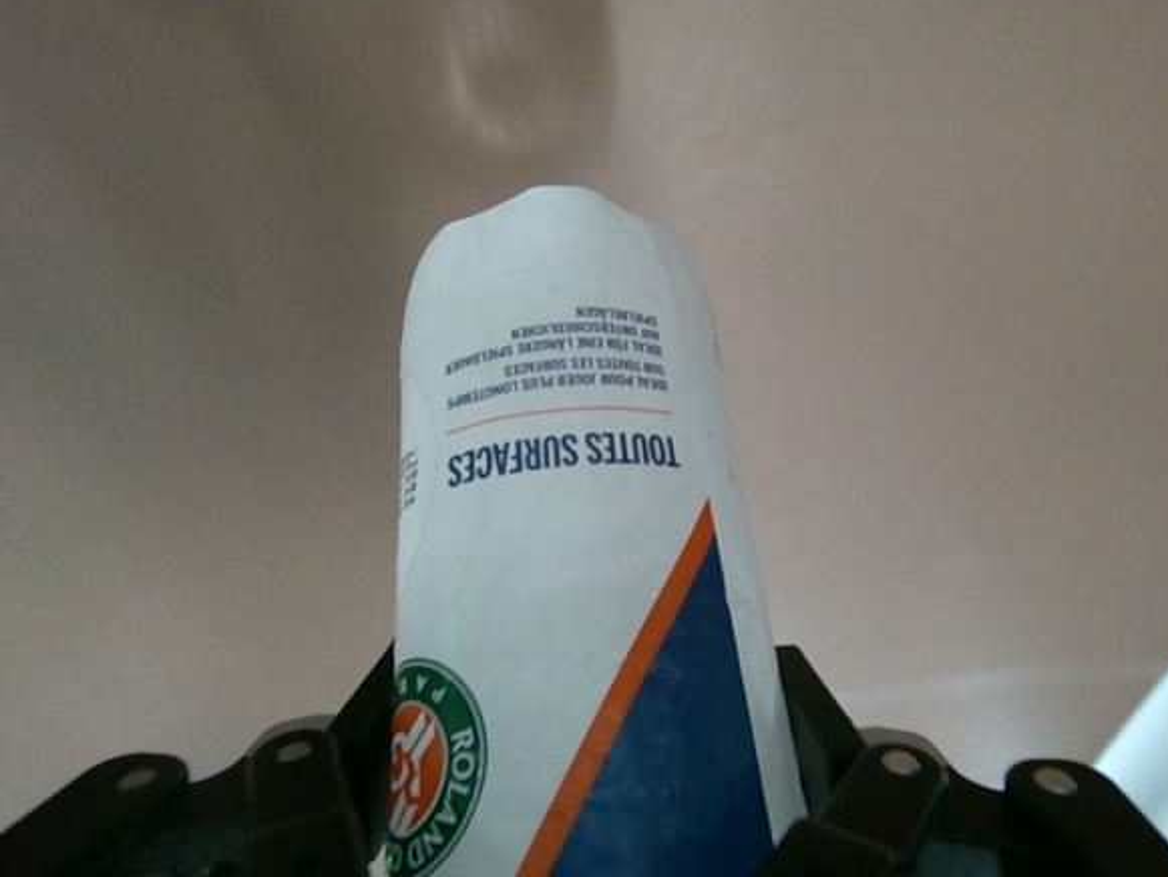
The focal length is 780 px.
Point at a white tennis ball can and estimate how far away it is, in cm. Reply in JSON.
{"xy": [592, 727], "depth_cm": 10.5}
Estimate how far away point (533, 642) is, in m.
0.109
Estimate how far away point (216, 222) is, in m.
0.257
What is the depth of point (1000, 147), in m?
0.272
